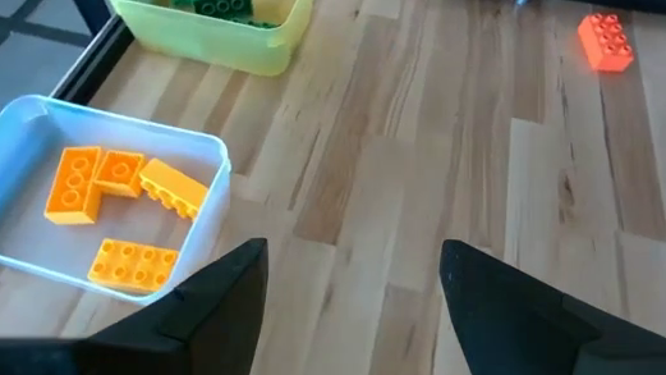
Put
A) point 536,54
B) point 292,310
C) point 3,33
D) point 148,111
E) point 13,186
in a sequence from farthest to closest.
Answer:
point 3,33, point 536,54, point 148,111, point 13,186, point 292,310

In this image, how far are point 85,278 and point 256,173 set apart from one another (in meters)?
0.158

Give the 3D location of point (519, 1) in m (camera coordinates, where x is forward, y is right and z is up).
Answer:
(0.486, 0.218, 0.217)

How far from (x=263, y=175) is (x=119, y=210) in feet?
0.406

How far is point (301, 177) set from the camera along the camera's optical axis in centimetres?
36.4

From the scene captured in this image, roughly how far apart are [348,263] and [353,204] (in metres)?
0.052

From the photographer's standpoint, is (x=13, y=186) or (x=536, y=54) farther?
(x=536, y=54)

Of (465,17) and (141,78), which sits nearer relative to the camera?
(141,78)

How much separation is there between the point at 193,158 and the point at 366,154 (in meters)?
0.150

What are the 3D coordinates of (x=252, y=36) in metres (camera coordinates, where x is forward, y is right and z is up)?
(0.373, -0.073, 0.137)

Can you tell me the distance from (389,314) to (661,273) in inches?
8.62

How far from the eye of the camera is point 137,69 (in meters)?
0.424

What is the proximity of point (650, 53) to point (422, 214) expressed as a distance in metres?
0.331

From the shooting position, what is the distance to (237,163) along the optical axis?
37.0 centimetres

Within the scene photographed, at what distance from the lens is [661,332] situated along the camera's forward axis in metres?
0.305

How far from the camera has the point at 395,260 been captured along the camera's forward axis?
0.328 m

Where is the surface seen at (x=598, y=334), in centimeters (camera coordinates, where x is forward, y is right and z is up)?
(6.2, 3.9, -2.2)

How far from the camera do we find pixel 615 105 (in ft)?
1.353

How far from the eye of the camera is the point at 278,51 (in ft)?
1.283

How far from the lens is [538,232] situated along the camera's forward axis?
13.49 inches

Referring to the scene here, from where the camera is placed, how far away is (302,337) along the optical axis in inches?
11.72

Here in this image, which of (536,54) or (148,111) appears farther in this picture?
(536,54)

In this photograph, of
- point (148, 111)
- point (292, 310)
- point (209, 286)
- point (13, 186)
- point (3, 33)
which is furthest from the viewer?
point (3, 33)
